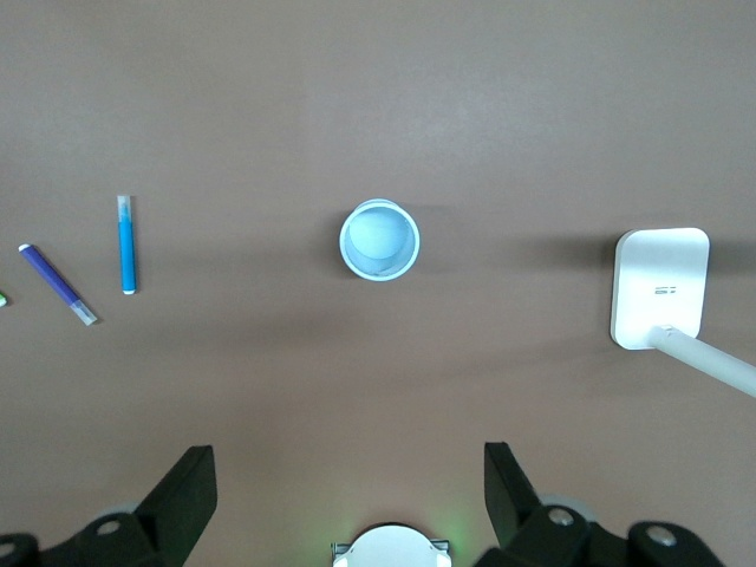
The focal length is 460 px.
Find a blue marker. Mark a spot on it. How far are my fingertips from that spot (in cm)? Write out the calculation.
Where the fingertips would meet: pixel (350, 451), depth: about 16.4 cm
Blue marker: pixel (30, 253), depth: about 59.9 cm
Ahead = object depth - fingertip depth = 59.9 - 16.4 = 43.5 cm
Right of the fingertips: about -45.4 cm
Down from the fingertips: about -10.2 cm
Distance = sqrt(ahead^2 + right^2 + down^2) = sqrt(43.5^2 + (-45.4)^2 + (-10.2)^2) = 63.7 cm
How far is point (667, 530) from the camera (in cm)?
9.5
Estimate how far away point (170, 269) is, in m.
0.62
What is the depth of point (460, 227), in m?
0.61
